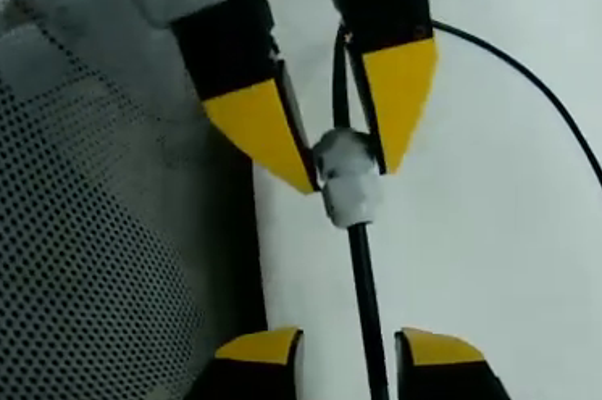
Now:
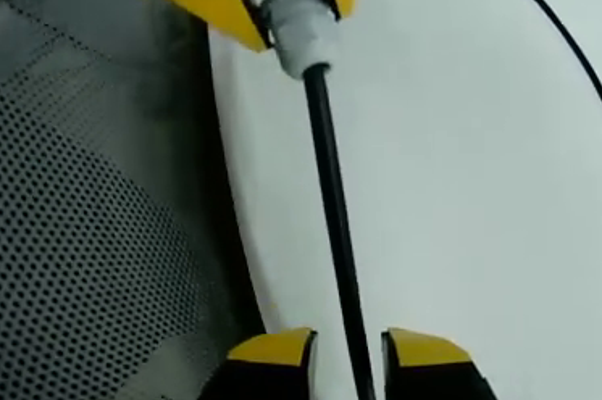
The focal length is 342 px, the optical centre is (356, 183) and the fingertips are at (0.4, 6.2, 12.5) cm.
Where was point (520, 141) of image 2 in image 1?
[526, 241]
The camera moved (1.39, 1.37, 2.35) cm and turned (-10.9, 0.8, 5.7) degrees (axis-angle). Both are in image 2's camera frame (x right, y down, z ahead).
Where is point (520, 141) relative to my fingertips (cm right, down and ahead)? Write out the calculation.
In image 1: (526, 241)
Lens distortion: too large to triangulate
Depth ≈ 21.3 cm
Right of the camera ≈ 11.2 cm
Down from the camera ≈ -2.9 cm
Offset = (right, down, depth) - fingertips = (11.2, -2.9, 21.3) - (0.4, 6.2, 12.5) = (10.8, -9.1, 8.8) cm
If I closed now, would that point be between the fingertips? no
